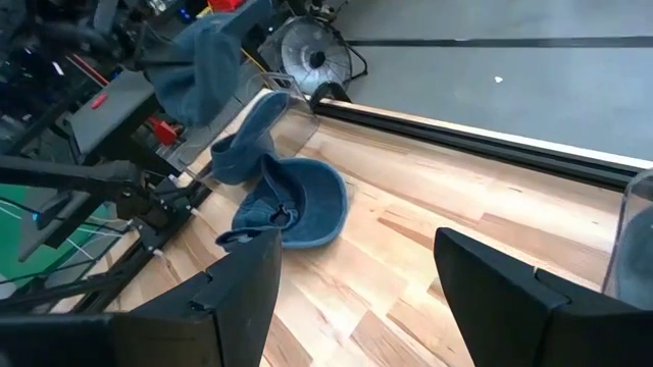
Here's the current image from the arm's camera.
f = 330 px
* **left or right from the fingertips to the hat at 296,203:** left
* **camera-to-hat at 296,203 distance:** 529 mm
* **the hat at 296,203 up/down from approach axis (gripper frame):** 157 mm down
